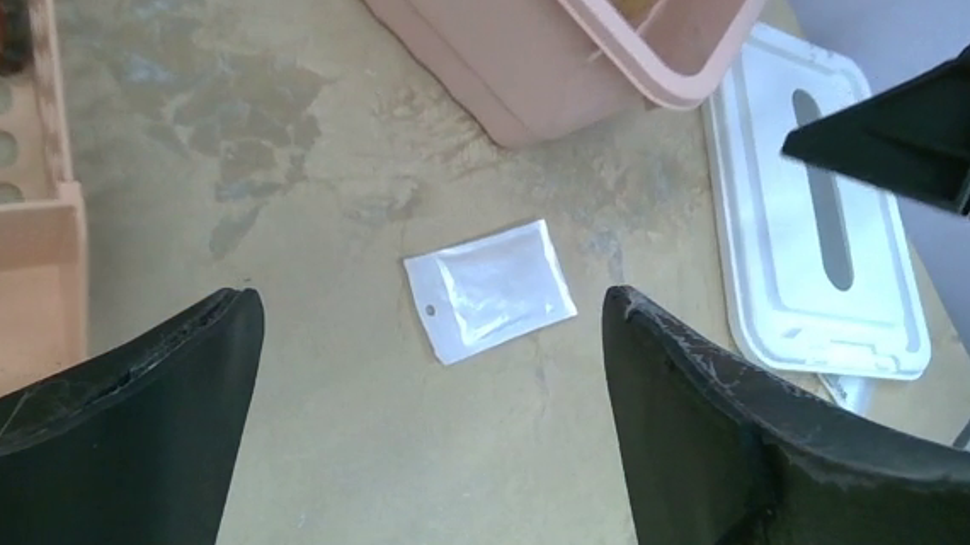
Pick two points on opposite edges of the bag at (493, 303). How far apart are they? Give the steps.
True span ≈ 5.9 cm
Edges: (472, 241), (507, 341)
Span in pixels = √((507 - 472)² + (341 - 241)²) = 106 px
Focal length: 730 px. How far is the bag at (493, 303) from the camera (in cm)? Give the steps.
Distance = focal length · true span / span in pixels = 730 · 5.9 / 106 = 40.6 cm
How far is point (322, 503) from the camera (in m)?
0.33
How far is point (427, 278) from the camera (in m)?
0.39
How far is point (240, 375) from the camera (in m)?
0.13
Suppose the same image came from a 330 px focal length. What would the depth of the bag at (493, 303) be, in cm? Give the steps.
Distance = focal length · true span / span in pixels = 330 · 5.9 / 106 = 18.4 cm
